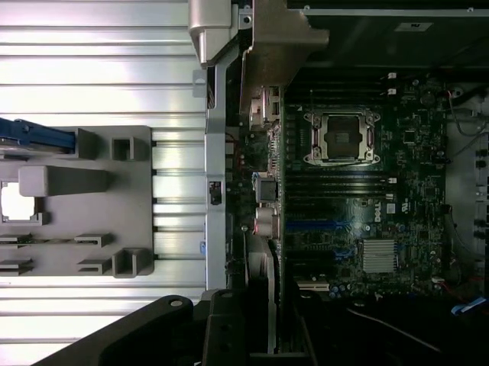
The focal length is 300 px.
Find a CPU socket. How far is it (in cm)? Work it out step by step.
Location: (341, 139)
Opposite edges: (312, 138), (373, 138)
Apparent size = 373 - 312 = 61 px
Real size ≈ 8.1 cm
Depth = focal length * real size / apparent size = 300 * 8.1 / 61 = 39.8 cm
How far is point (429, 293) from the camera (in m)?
0.406
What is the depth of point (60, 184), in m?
0.296
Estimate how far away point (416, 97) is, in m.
0.397
